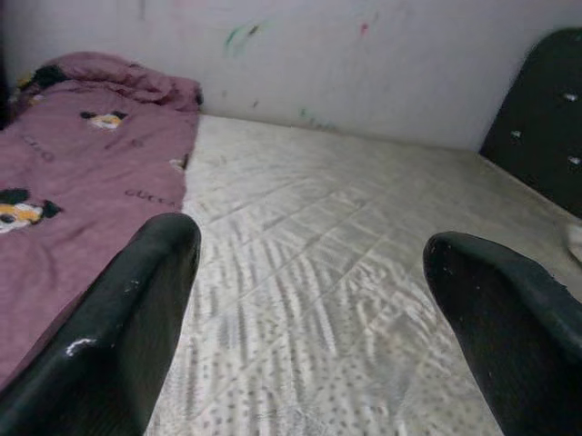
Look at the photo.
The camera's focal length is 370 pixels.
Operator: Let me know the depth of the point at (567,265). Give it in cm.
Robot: approx. 95.3 centimetres
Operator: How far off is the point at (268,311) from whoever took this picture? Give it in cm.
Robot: approx. 59.4 centimetres
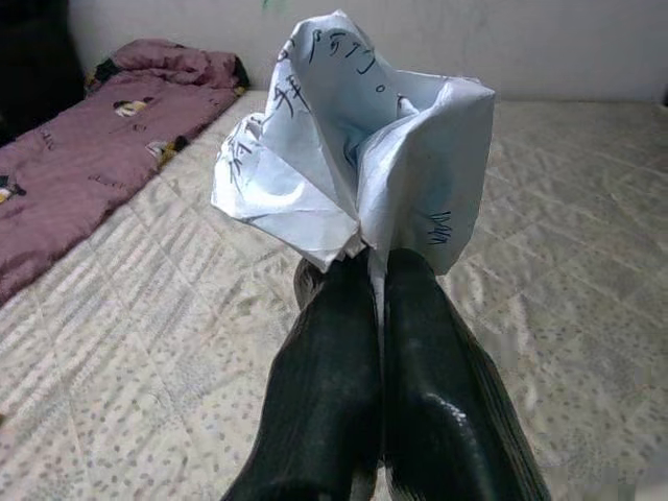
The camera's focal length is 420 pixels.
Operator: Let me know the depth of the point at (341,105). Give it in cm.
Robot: approx. 9.7 centimetres
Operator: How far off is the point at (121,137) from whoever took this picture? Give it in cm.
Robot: approx. 103.3 centimetres
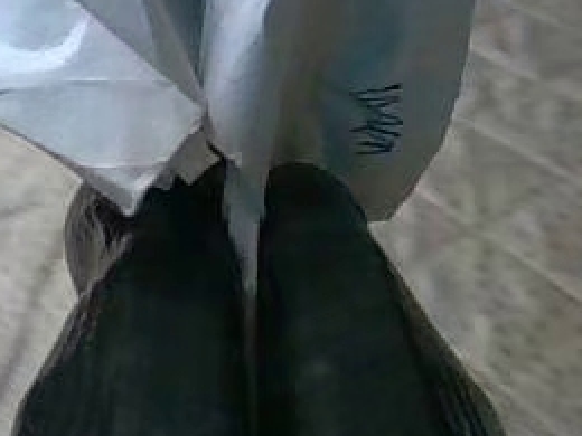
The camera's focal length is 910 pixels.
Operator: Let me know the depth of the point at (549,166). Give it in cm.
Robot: approx. 69.9 centimetres
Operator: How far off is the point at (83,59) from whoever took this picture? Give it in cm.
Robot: approx. 7.6 centimetres
